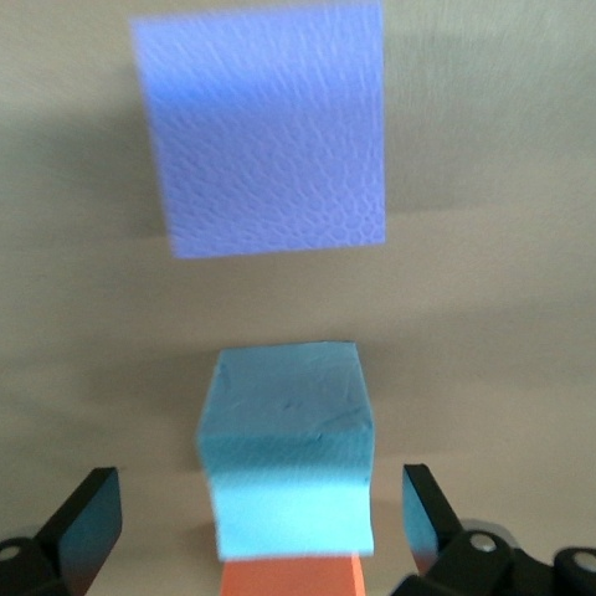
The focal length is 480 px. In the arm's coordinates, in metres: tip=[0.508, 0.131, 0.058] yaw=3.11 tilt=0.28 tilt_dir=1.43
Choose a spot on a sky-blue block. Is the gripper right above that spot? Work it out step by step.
Sky-blue block: at (286, 425)
Spot straight below the gripper: (262, 473)
Offset right in the picture ≈ 0.008 m
Offset up in the picture ≈ 0.013 m
Picture right, in the arm's axes = (cos(yaw), sin(yaw)) = (cos(3.11), sin(3.11)) = (-1.000, 0.032)
Picture up, in the arm's axes = (-sin(yaw), cos(yaw)) = (-0.032, -1.000)
Move = offset right × picture right + offset up × picture up = 0.008 × (-1.000, 0.032) + 0.013 × (-0.032, -1.000) = (-0.008, -0.013) m
New position = tip + move = (0.508, 0.131) + (-0.008, -0.013) = (0.500, 0.118) m
Distance to move = √((-0.008)² + (-0.013)²) = 0.015 m
Lined up (within 0.02 m)? 0.015 < 0.02, so yes
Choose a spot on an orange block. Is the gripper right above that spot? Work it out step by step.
Orange block: at (306, 576)
Spot straight below the gripper: (262, 473)
Offset right in the picture ≈ 0.016 m
Offset up in the picture ≈ -0.081 m
Picture right, in the arm's axes = (cos(yaw), sin(yaw)) = (cos(3.11), sin(3.11)) = (-1.000, 0.032)
Picture up, in the arm's axes = (-sin(yaw), cos(yaw)) = (-0.032, -1.000)
Move = offset right × picture right + offset up × picture up = 0.016 × (-1.000, 0.032) + (-0.081) × (-0.032, -1.000) = (-0.013, 0.082) m
New position = tip + move = (0.508, 0.131) + (-0.013, 0.082) = (0.495, 0.213) m
Distance to move = √((-0.013)² + 0.082²) = 0.083 m
Lined up (within 0.02 m)? 0.083 ≥ 0.02, so no
